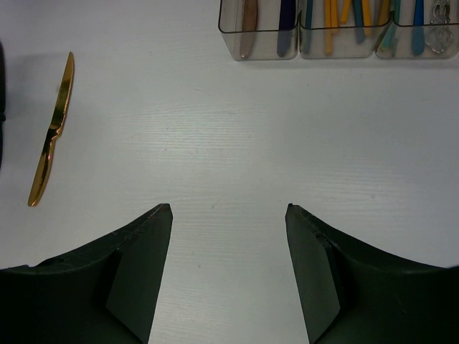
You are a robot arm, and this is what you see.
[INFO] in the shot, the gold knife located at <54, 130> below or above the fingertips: Above.
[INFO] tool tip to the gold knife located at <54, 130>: 0.337 m.
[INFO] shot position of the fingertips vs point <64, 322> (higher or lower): Higher.
